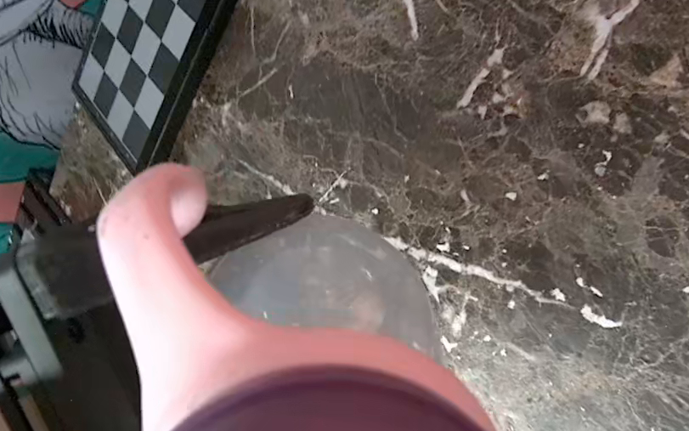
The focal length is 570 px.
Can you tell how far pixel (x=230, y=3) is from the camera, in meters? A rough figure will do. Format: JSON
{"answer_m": 0.48}

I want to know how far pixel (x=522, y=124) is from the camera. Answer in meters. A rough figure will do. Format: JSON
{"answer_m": 0.34}

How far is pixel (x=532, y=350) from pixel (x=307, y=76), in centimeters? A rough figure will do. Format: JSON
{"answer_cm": 24}

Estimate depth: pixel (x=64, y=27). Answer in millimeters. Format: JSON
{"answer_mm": 632}

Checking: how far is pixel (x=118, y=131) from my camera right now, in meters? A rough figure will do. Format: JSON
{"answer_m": 0.53}

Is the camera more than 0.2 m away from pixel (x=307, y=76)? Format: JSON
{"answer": true}

